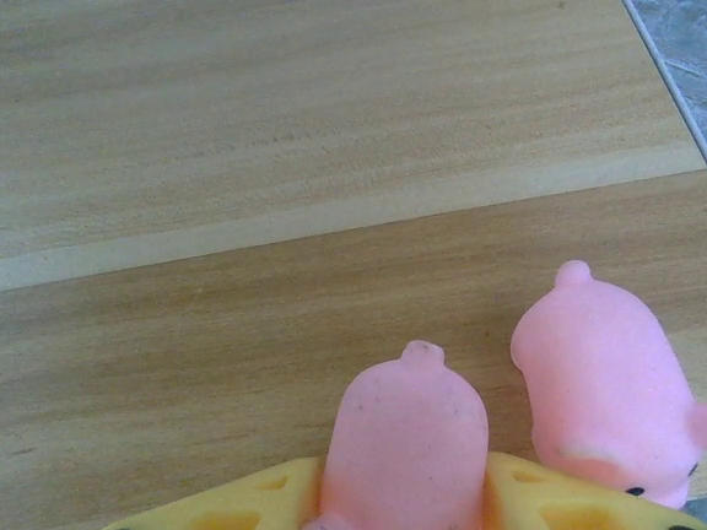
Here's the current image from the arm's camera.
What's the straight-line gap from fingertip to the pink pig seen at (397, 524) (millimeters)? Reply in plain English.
The gap from the gripper tips to the pink pig seen at (397, 524) is around 16 millimetres.
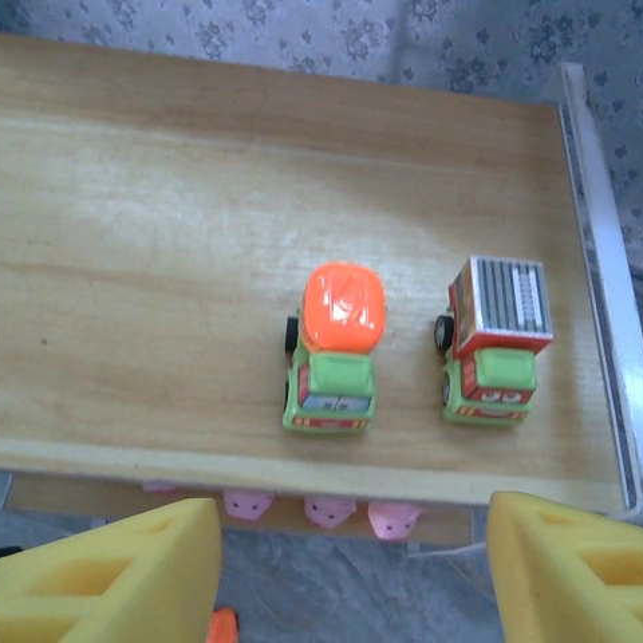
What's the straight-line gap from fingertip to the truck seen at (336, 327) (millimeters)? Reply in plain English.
The gap from the gripper tips to the truck seen at (336, 327) is around 75 millimetres.
